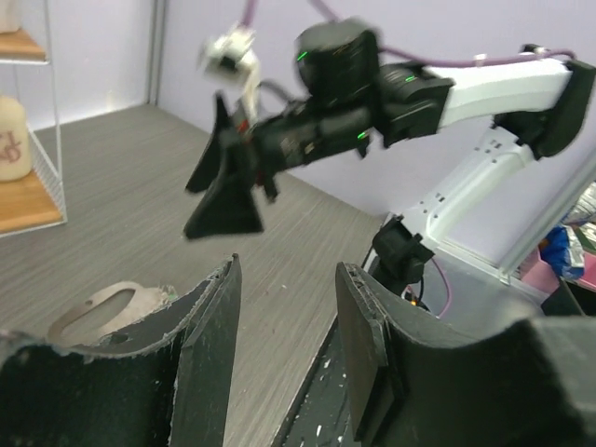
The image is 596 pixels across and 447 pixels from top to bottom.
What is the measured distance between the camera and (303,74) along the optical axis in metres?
0.317

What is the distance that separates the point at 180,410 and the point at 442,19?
2.645ft

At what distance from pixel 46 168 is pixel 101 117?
0.324 meters

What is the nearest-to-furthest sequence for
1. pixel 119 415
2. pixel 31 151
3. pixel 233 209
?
pixel 119 415 → pixel 233 209 → pixel 31 151

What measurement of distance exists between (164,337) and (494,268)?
915mm

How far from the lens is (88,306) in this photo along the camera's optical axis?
465 millimetres

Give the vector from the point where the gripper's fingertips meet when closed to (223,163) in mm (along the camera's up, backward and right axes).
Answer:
(71, -160, -60)

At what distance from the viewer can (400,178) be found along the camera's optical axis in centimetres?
84.9

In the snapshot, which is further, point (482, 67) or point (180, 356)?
point (482, 67)

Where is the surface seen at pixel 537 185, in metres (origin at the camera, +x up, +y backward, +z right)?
(0.082, -0.750, 0.495)

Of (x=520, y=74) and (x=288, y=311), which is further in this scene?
(x=288, y=311)

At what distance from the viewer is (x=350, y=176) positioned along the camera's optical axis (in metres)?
0.889

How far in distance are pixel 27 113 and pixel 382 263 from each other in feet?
2.464

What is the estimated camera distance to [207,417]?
91mm

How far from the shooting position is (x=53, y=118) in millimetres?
781

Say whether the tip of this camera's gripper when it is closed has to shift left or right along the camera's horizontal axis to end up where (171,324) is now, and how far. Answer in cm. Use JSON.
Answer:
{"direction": "left", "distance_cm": 2.6}

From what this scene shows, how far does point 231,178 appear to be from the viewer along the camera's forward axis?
0.320 m

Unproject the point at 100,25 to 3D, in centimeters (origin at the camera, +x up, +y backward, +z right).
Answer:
(43.2, -78.2, -43.0)

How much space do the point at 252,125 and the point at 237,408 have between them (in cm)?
32.0

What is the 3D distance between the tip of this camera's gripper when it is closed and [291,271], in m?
0.492

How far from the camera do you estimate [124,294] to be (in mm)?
497

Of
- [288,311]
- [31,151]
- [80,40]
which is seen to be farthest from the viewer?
[80,40]

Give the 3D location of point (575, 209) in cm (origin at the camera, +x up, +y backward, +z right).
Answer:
(3.3, -76.7, 58.7)

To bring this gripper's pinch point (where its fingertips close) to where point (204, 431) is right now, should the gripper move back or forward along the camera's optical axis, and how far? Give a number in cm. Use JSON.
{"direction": "back", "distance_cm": 6.1}

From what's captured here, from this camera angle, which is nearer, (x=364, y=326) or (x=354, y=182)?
(x=364, y=326)

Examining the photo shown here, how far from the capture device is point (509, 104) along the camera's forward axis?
0.417 metres

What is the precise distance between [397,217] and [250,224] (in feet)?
0.992
